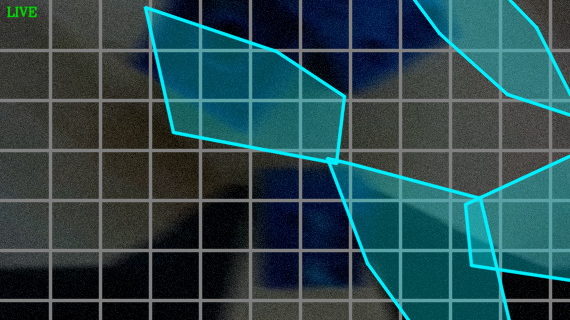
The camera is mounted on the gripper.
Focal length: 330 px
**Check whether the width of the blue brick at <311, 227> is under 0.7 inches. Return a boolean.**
False

